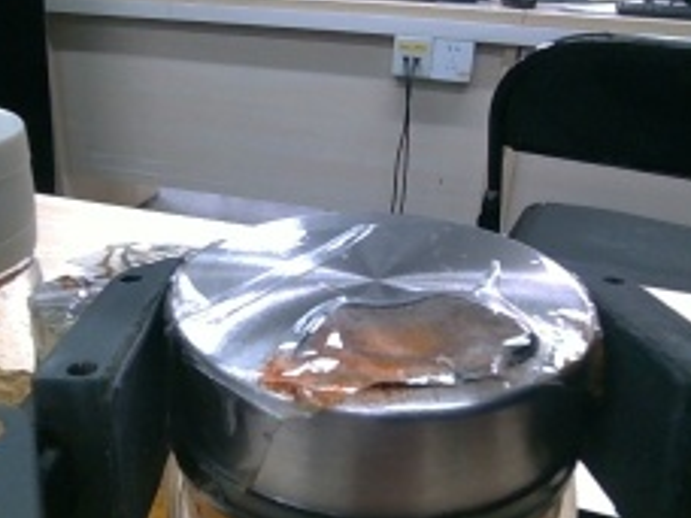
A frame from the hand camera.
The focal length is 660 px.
Q1. depth from camera for point (165, 419)
Answer in feet.
A1. 0.3 ft

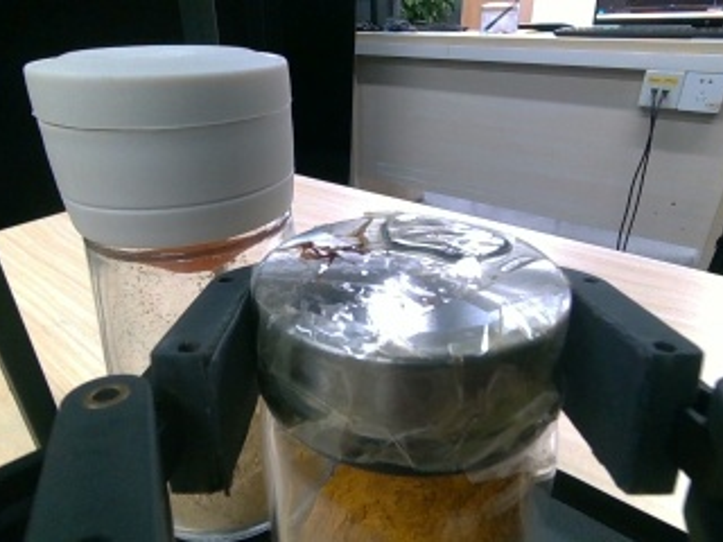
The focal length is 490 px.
Q2. depth from camera for point (595, 168)
Answer in feet.
A2. 4.5 ft

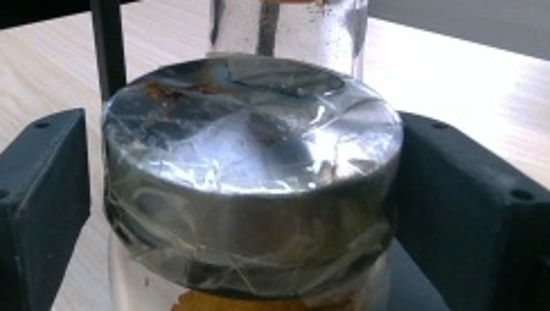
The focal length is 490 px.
Q3. depth from camera for point (469, 104)
Answer in feet.
A3. 1.4 ft

